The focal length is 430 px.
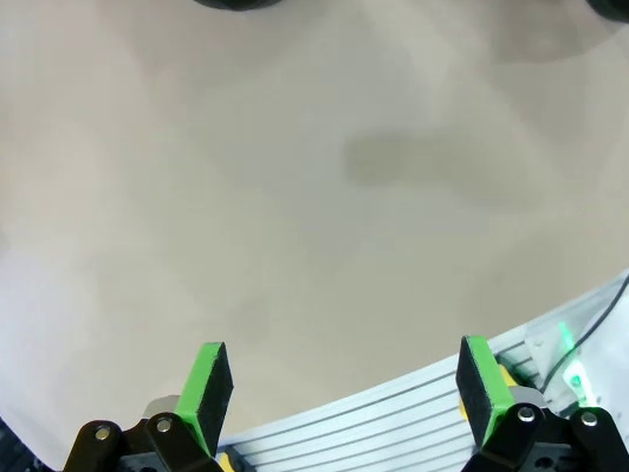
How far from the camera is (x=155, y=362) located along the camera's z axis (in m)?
0.437

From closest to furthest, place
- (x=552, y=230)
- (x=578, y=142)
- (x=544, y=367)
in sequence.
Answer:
(x=578, y=142)
(x=552, y=230)
(x=544, y=367)

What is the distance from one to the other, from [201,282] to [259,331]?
0.069 metres

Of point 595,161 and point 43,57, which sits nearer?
point 595,161

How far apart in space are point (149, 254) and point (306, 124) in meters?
0.193

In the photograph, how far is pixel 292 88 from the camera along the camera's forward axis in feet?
0.952

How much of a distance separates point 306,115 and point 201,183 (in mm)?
104

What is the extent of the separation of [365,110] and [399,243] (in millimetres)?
101

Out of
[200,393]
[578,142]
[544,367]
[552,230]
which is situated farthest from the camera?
[544,367]

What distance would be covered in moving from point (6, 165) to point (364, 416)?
56.4 centimetres

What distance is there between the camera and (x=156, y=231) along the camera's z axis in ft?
1.200

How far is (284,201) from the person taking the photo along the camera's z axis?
1.069 ft

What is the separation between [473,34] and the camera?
0.247 m

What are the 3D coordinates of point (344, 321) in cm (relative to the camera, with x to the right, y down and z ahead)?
(2.5, 7.2, 35.7)

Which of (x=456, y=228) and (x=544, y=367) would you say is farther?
(x=544, y=367)

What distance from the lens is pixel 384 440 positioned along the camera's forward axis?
23.09 inches

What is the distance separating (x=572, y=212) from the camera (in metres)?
0.276

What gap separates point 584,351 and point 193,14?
526 millimetres

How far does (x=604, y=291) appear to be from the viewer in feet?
1.338

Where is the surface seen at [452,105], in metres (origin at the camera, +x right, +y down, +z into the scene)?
(0.092, -0.088, 0.270)

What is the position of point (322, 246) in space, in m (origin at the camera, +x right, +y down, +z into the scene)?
(0.006, 0.008, 0.334)

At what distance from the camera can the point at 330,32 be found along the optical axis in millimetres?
269

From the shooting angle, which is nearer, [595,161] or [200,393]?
[200,393]
